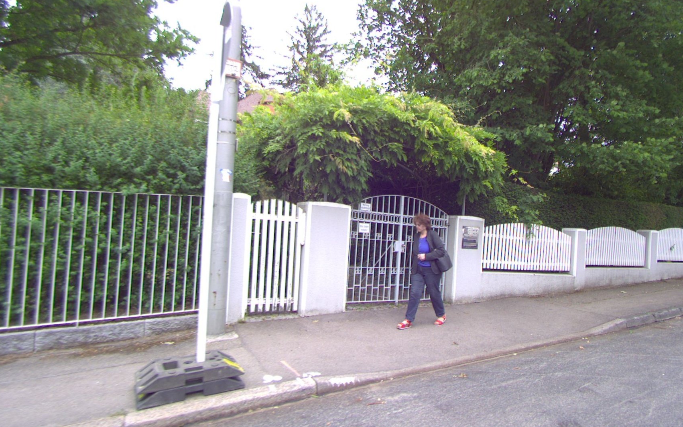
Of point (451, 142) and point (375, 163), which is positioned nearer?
point (451, 142)

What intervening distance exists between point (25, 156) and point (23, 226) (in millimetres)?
720

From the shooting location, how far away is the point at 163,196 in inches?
195

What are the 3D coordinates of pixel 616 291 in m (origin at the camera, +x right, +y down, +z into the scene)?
(6.02, 1.65, 8.44)

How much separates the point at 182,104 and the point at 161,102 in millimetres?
305

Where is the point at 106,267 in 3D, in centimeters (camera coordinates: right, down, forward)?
(-289, 64, 493)

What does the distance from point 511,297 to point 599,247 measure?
12.5 feet

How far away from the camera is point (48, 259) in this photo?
450 cm

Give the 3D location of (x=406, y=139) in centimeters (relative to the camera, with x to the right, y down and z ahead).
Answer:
(104, -113, 626)

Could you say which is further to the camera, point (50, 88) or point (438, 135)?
point (438, 135)

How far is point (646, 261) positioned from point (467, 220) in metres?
7.00

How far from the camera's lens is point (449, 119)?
5.59 m

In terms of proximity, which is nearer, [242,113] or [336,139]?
[336,139]

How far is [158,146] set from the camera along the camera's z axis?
497 centimetres

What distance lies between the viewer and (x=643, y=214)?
11.2 m

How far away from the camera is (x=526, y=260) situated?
8200 mm

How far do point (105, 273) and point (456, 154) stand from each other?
521 cm

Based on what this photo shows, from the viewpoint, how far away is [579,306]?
6.93m

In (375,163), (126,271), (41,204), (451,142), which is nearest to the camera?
(41,204)

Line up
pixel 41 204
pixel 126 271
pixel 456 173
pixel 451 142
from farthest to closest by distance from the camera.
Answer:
pixel 456 173 → pixel 451 142 → pixel 126 271 → pixel 41 204

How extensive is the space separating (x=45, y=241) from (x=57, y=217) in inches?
11.3

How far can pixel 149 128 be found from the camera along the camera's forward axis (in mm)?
5139

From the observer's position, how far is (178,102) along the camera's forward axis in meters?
5.14
